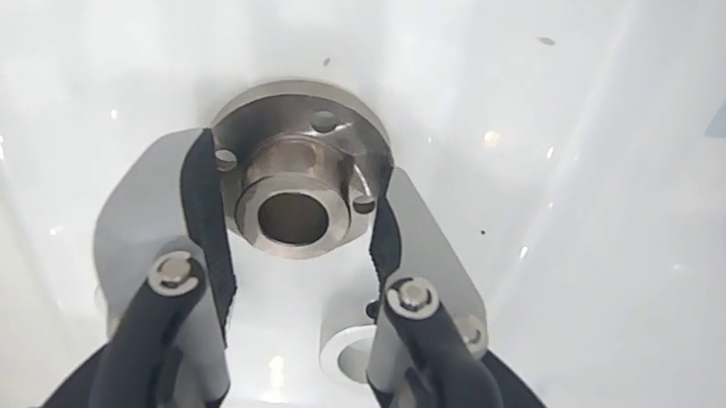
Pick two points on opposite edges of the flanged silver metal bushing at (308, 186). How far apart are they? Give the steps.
Real size ≈ 4.9 cm
Edge pixels: (290, 81), (320, 255)
Apparent size = sqrt((320 - 290)^2 + (255 - 81)^2) = 177 px
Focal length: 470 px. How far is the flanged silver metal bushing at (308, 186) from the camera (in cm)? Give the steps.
Distance = focal length * real size / apparent size = 470 * 4.9 / 177 = 13.0 cm
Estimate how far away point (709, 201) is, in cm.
13.7
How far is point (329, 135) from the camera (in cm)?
12.2
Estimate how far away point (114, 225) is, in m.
0.094
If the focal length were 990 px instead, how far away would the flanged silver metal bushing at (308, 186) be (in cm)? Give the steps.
Distance = focal length * real size / apparent size = 990 * 4.9 / 177 = 27.4 cm
